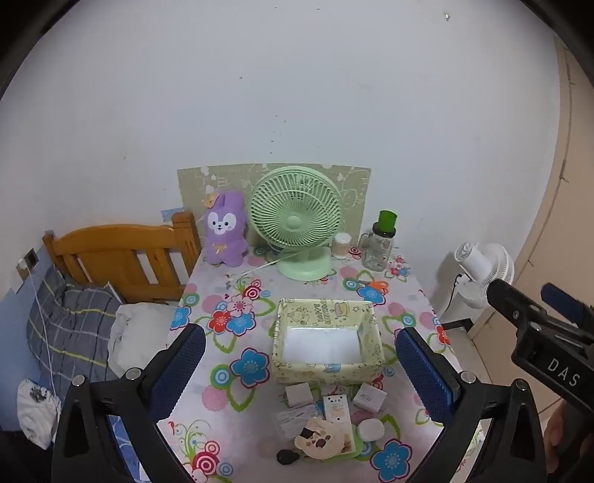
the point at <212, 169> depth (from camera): 60.3 centimeters
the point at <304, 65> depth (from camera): 43.4 centimeters
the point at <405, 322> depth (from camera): 53.5 centimeters
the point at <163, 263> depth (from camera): 75.6 centimeters
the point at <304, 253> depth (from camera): 67.6 centimeters
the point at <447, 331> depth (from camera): 130.5 centimeters
